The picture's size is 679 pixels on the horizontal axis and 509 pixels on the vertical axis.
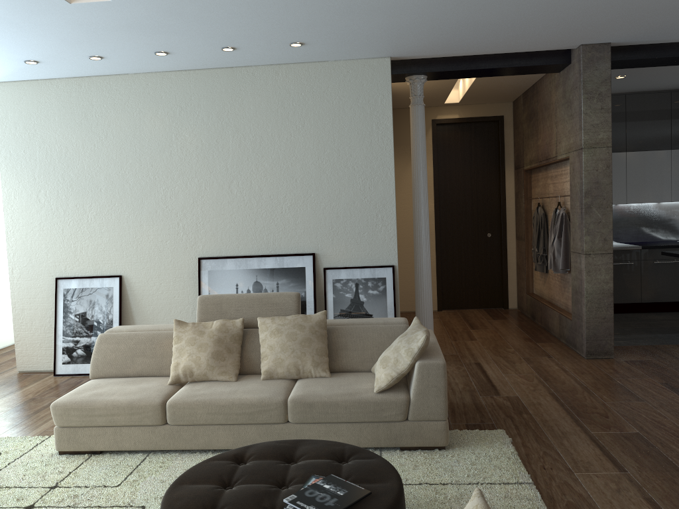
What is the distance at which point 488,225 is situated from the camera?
866 cm

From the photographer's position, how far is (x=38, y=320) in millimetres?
6115

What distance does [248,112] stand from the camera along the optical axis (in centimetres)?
579

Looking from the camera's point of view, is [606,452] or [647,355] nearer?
[606,452]

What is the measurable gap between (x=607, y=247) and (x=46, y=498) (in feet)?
16.4

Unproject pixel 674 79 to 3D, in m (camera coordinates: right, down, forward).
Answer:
(4.17, -2.18, 7.31)

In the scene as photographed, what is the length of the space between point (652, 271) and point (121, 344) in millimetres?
6727

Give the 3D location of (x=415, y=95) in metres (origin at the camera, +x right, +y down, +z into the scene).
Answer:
(0.78, -1.65, 6.08)

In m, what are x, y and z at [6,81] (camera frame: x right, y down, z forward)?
(-3.36, -1.75, 5.95)

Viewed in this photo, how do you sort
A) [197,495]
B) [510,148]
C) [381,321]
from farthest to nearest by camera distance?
[510,148] > [381,321] > [197,495]

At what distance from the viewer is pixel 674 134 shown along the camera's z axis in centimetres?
806

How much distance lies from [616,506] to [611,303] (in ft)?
10.1

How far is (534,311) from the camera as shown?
7659 mm

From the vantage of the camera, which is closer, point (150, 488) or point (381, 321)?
point (150, 488)

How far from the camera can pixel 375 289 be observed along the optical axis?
577cm

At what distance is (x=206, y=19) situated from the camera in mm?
4356

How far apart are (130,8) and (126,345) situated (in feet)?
7.89

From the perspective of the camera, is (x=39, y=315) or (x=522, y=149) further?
(x=522, y=149)

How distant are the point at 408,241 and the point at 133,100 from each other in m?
4.38

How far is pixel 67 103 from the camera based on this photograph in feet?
19.4

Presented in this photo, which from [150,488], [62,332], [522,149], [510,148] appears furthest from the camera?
[510,148]

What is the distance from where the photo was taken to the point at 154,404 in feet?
12.4

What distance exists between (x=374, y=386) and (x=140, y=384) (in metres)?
1.64
